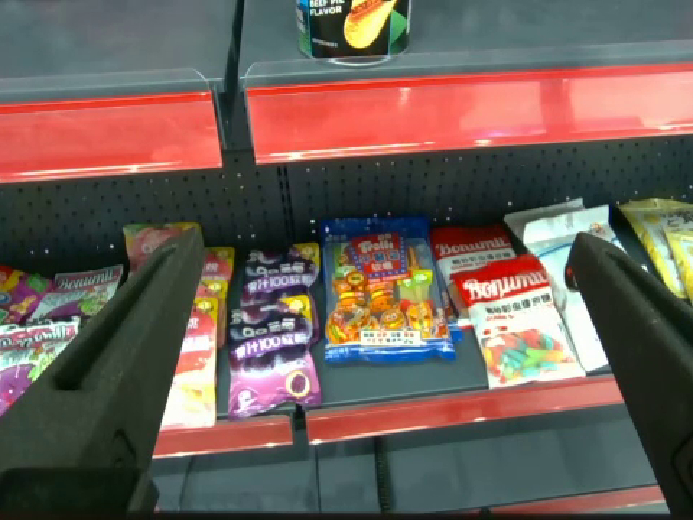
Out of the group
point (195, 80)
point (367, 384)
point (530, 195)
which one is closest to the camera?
point (195, 80)

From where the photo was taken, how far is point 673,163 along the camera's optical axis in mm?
763

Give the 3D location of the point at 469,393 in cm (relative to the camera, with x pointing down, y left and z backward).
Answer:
(16.7, -15.5, -58.3)

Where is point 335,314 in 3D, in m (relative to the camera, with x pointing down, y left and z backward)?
(0.071, 0.013, -0.620)

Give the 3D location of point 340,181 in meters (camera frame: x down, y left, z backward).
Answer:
(-0.114, 0.008, -0.692)

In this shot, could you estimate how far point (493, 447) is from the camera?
743 mm

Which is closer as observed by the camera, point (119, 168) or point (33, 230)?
point (119, 168)

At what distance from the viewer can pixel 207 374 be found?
587 millimetres

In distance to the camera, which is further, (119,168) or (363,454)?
(363,454)

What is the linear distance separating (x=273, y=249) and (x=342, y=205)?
125 millimetres

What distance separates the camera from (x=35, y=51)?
294 millimetres

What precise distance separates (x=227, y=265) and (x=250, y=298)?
6.5 centimetres

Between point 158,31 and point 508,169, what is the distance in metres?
0.557

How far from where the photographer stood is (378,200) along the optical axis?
2.380ft

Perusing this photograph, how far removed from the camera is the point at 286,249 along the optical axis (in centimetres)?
72.5

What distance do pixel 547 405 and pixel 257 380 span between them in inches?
14.73

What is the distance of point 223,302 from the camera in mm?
652

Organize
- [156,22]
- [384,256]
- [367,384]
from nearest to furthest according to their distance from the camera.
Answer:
[156,22], [367,384], [384,256]

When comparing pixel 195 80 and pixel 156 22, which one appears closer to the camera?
pixel 195 80

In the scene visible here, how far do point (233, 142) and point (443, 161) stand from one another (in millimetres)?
471

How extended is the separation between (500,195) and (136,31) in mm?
590

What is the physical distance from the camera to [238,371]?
59.2 centimetres

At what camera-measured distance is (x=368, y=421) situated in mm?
587
